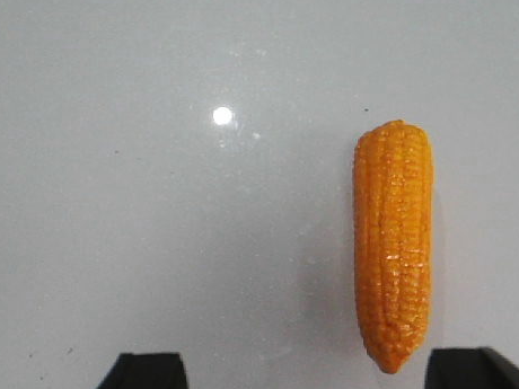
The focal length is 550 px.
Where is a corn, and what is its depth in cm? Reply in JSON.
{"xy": [393, 155], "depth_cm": 29.6}
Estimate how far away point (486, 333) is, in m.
0.308
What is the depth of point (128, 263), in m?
0.337
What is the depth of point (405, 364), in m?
0.306
